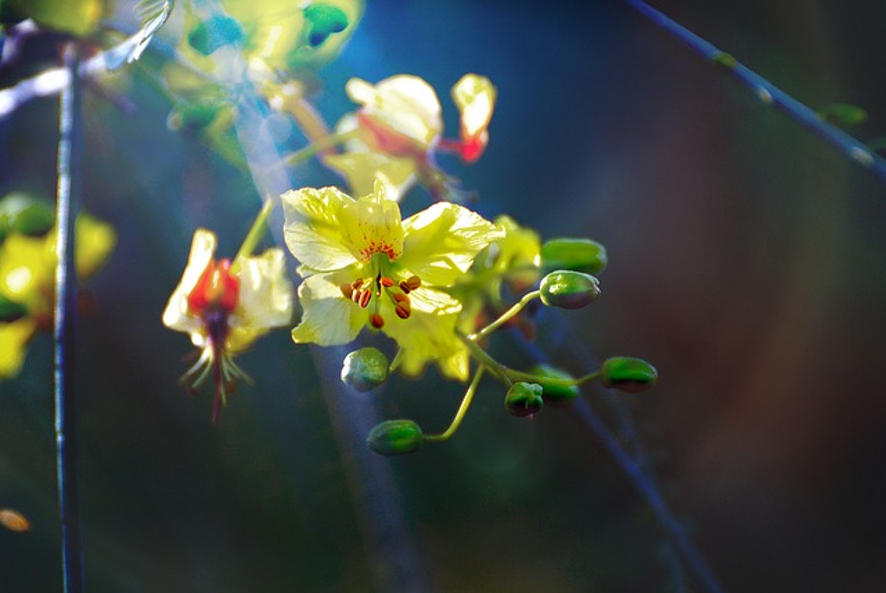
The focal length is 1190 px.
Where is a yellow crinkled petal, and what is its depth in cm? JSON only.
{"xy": [187, 286], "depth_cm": 13.0}
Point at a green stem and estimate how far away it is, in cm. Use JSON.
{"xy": [550, 378], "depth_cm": 12.1}
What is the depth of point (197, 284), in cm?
13.0
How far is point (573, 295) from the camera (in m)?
0.117
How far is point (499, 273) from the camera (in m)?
0.133
